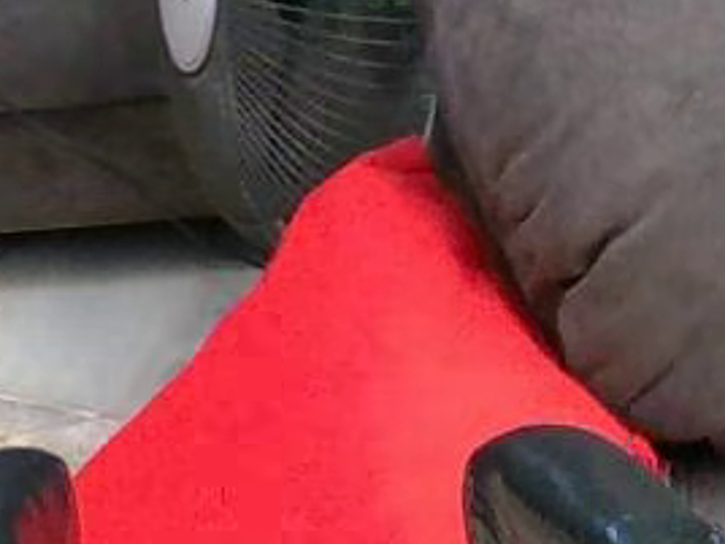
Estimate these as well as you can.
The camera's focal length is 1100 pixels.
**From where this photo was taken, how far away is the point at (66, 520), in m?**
Its depth is about 0.093 m.

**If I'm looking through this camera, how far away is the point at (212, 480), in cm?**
Around 32.7 cm.

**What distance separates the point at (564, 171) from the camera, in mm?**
Around 319 mm.

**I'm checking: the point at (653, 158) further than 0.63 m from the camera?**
No.

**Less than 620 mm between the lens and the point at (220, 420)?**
Yes.

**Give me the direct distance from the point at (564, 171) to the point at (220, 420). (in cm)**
Just about 12.8 cm.

